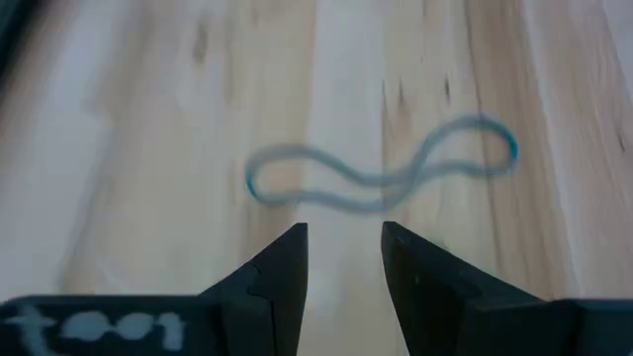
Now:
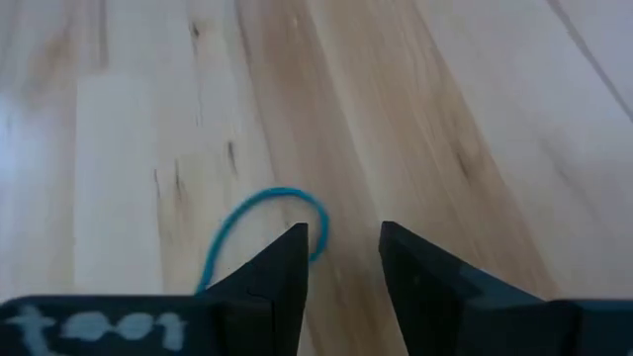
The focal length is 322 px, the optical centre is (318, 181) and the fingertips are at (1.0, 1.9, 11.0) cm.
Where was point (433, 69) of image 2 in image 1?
[612, 73]
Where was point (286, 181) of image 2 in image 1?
[486, 115]
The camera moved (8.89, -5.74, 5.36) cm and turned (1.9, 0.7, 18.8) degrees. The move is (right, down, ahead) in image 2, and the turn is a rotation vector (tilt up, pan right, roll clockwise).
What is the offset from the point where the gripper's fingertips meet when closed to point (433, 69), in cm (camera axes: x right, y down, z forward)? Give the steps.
Match in image 1: (612, 73)
Lens distortion: small
With the camera's turn undone = (612, 73) rotated by (-1.9, -0.7, -18.8) degrees = (553, 0)
Disparity in x = 553 - 433 = 120 px
Pixels from centre = 553 - 318 = 235 px
Depth = (focal length * move right - pixels from centre * move ahead) / disparity = (322 * 8.89 - 235 * 5.36) / 120 = (2862.58 - 1259.6) / 120 = 1602.98 / 120 = 13.4 cm
Right of the camera = (x - centre x) * depth / focal length = (433 - 318) * 13.4 / 322 = 4.8 cm
Down from the camera = (y - centre y) * depth / focal length = (69 - 181) * 13.4 / 322 = -4.7 cm
Offset = (right, down, depth) - fingertips = (4.8, -4.7, 13.4) - (1.0, 1.9, 11.0) = (3.8, -6.6, 2.4) cm
Would closing now pinch that exact spot? no
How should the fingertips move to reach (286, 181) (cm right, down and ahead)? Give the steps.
Match in image 1: (486, 115)
Lens distortion: small
With the camera's turn undone = (486, 115) rotated by (-1.9, -0.7, -18.8) degrees = (452, 77)
Disparity in x = 452 - 286 = 166 px
Pixels from centre = 452 - 318 = 134 px
Depth = (focal length * move right - pixels from centre * move ahead) / disparity = (322 * 8.89 - 134 * 5.36) / 166 = (2862.58 - 718.24) / 166 = 2144.34 / 166 = 12.9 cm
Right of the camera = (x - centre x) * depth / focal length = (286 - 318) * 12.9 / 322 = -1.3 cm
Down from the camera = (y - centre y) * depth / focal length = (181 - 181) * 12.9 / 322 = 0.0 cm
Offset = (right, down, depth) - fingertips = (-1.3, 0.0, 12.9) - (1.0, 1.9, 11.0) = (-2.3, -1.9, 1.9) cm
Would closing now pinch that exact spot? no
